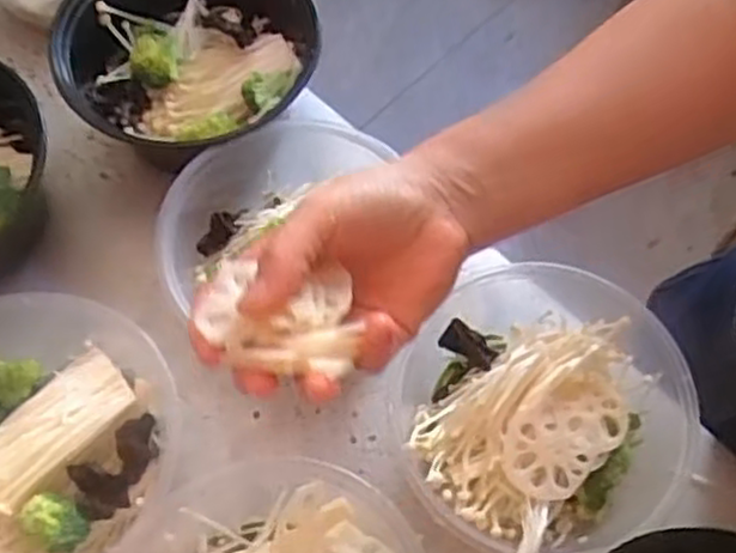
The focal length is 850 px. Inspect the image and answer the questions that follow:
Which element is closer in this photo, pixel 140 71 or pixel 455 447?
pixel 455 447

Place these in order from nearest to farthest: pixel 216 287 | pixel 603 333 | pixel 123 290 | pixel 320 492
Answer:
pixel 216 287
pixel 320 492
pixel 603 333
pixel 123 290

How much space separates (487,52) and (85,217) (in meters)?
1.335

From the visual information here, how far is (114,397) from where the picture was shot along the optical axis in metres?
0.489

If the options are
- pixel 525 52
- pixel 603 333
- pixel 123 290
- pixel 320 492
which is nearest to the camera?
pixel 320 492

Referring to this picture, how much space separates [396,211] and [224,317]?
0.093 m

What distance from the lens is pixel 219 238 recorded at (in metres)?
0.537

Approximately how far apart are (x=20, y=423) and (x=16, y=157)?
0.604ft

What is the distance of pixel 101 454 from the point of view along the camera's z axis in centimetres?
48.7

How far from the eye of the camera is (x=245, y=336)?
14.50 inches

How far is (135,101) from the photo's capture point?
0.586 metres

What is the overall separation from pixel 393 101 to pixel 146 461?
4.323 ft

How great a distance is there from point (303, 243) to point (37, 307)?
207 mm

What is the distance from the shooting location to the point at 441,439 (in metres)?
0.473

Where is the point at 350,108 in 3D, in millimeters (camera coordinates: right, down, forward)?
(-34, -325, 1665)

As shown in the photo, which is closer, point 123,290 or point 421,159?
point 421,159

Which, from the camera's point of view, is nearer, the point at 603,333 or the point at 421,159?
the point at 421,159

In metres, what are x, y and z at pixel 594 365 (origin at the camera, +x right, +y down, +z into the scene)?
(0.135, 0.053, 0.503)

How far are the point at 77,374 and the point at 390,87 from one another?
1.305m

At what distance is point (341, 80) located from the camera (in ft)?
5.472

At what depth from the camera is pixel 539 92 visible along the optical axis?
1.397 feet

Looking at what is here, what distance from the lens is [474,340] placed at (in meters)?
0.506

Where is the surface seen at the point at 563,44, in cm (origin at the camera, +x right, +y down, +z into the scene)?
(43.7, -51.9, 190.7)
